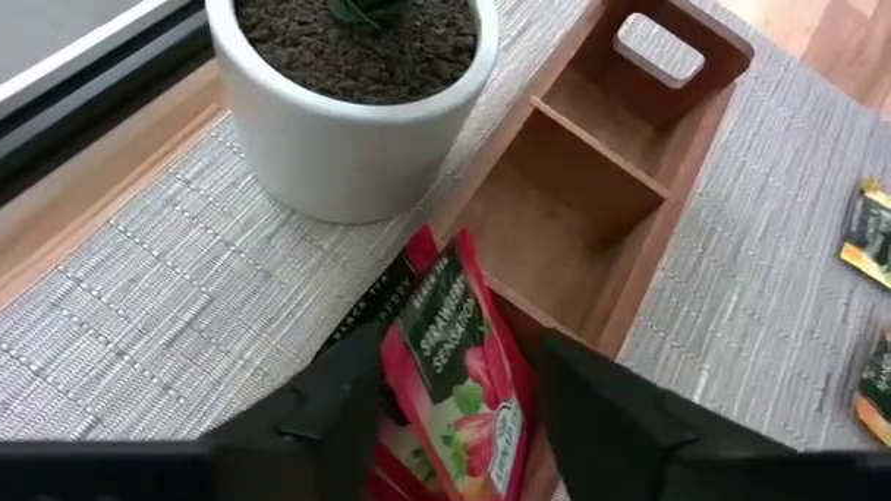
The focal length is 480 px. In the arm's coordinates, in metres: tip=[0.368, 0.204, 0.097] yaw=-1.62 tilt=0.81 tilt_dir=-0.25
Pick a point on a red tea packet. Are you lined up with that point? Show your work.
Red tea packet: pixel (456, 372)
Going straight down, the gripper lands at: (450, 368)
Gap right in the picture ≈ 0.003 m
Gap up in the picture ≈ -0.001 m
Picture right, in the arm's axes = (cos(yaw), sin(yaw)) = (cos(-1.62), sin(-1.62)) = (-0.049, -0.999)
Picture up, in the arm's axes = (-sin(yaw), cos(yaw)) = (0.999, -0.049)
Move = gap right × picture right + gap up × picture up = 0.003 × (-0.049, -0.999) + (-0.001) × (0.999, -0.049) = (-0.001, -0.003) m
New position = tip + move = (0.368, 0.204) + (-0.001, -0.003) = (0.367, 0.201) m
Distance to move = √((-0.001)² + (-0.003)²) = 0.003 m
Lined up (within 0.02 m)? 0.003 < 0.02, so yes
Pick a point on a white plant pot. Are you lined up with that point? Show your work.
White plant pot: pixel (345, 158)
Going straight down, the gripper lands at: (450, 368)
Gap right in the picture ≈ -0.033 m
Gap up in the picture ≈ 0.070 m
Picture right, in the arm's axes = (cos(yaw), sin(yaw)) = (cos(-1.62), sin(-1.62)) = (-0.049, -0.999)
Picture up, in the arm's axes = (-sin(yaw), cos(yaw)) = (0.999, -0.049)
Move = gap right × picture right + gap up × picture up = -0.033 × (-0.049, -0.999) + 0.070 × (0.999, -0.049) = (0.072, 0.030) m
New position = tip + move = (0.368, 0.204) + (0.072, 0.030) = (0.440, 0.234) m
Distance to move = √(0.072² + 0.030²) = 0.078 m
Lined up (within 0.02 m)? 0.078 ≥ 0.02, so no
